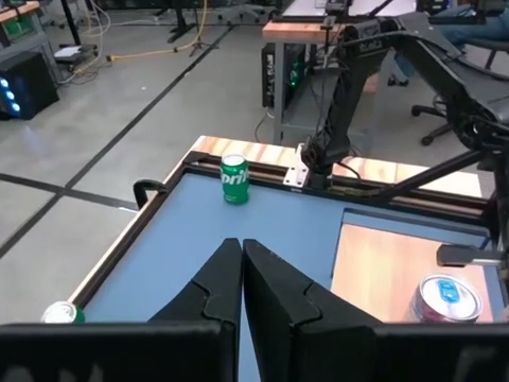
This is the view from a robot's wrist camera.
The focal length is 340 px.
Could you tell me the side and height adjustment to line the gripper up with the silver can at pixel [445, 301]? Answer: right 25.9 cm, then down 19.2 cm
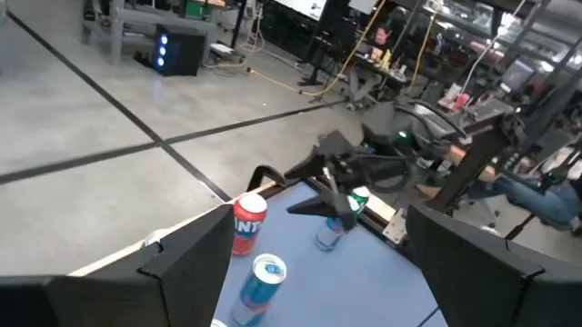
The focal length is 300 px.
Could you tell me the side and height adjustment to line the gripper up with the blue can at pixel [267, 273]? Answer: left 4.9 cm, then down 23.5 cm
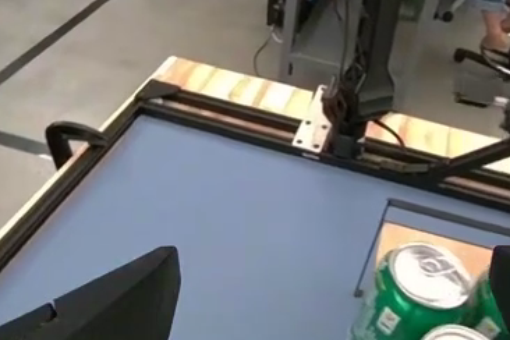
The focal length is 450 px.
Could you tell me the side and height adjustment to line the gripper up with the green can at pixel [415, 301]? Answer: right 6.5 cm, then down 10.7 cm
